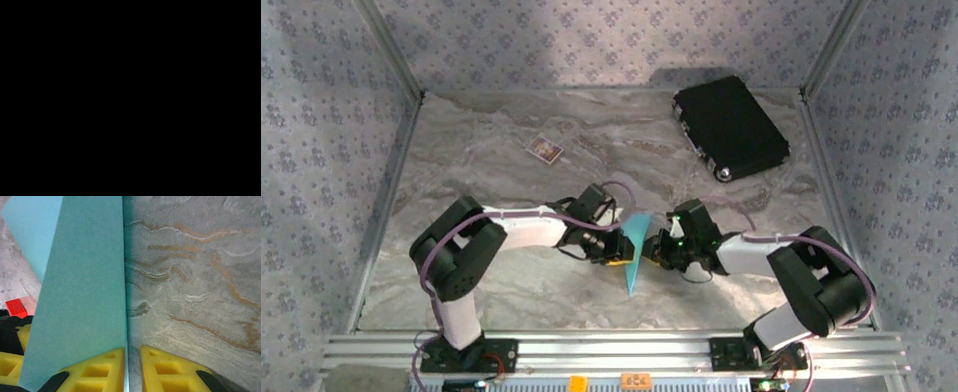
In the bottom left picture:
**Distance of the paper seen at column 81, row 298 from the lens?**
~3 in.

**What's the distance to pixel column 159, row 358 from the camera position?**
~3 in.

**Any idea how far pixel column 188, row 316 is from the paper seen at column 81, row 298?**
~2 in.

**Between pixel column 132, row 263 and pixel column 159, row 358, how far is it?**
~2 in.

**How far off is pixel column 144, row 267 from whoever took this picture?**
~3 in.

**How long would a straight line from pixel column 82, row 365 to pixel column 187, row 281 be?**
~2 in.

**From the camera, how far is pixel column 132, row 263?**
~3 in.

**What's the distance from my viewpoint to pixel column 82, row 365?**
~3 in.

